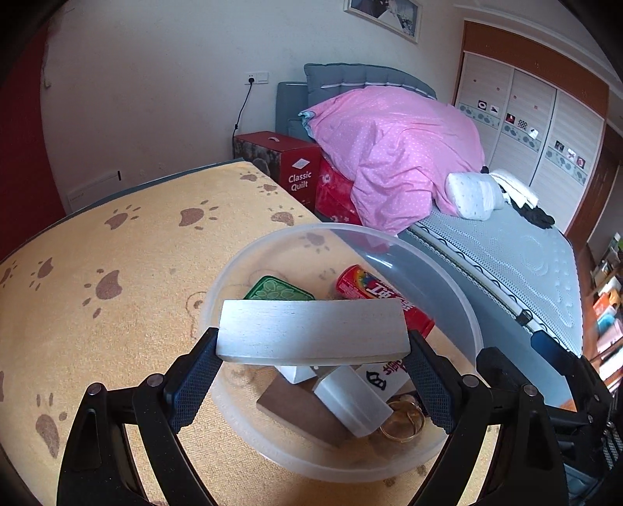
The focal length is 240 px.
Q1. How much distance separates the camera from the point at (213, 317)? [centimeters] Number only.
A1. 15.6

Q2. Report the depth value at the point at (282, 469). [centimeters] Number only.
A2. 11.2

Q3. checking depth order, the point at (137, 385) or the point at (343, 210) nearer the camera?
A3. point at (137, 385)

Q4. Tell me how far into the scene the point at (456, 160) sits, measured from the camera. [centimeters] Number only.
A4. 104.2

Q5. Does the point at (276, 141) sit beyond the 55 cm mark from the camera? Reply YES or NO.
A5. YES.

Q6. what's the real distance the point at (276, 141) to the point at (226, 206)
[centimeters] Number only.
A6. 109.7

